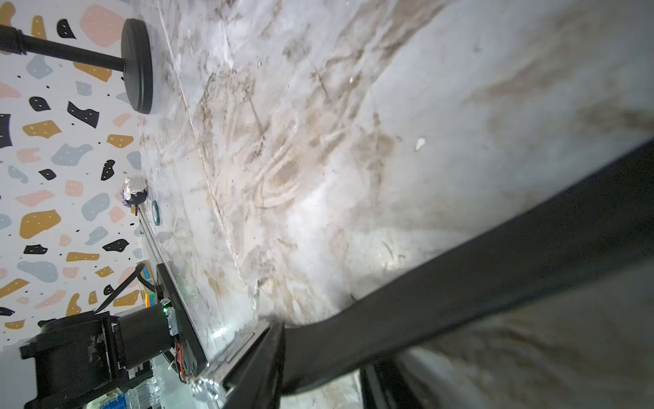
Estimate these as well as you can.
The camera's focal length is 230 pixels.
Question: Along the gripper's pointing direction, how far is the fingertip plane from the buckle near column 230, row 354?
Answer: roughly 1.7 centimeters

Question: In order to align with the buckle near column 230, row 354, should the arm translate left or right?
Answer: left

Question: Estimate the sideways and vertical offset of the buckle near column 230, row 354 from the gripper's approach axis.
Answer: 5.3 centimeters left, then 4.1 centimeters down

